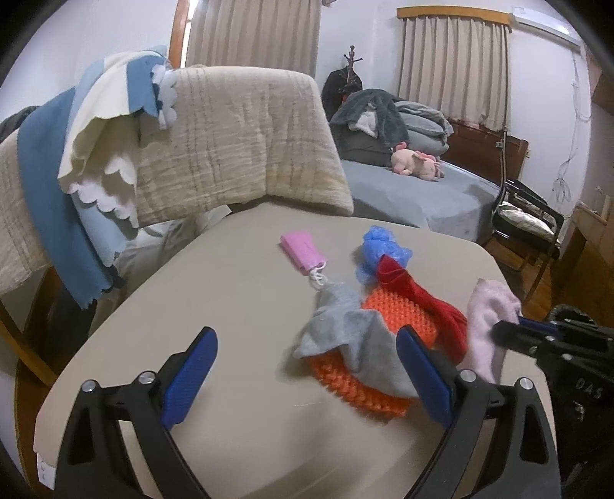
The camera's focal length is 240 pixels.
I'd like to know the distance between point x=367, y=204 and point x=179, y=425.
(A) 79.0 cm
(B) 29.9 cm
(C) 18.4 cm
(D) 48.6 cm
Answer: (A)
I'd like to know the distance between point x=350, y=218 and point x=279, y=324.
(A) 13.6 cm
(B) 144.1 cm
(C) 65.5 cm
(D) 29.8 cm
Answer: (D)
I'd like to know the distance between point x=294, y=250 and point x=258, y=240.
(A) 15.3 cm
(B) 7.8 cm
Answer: (B)
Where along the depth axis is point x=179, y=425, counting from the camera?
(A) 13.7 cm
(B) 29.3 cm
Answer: (A)
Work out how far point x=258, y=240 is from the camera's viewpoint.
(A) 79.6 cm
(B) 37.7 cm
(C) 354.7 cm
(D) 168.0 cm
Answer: (B)
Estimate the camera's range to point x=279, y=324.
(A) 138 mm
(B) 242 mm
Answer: (B)
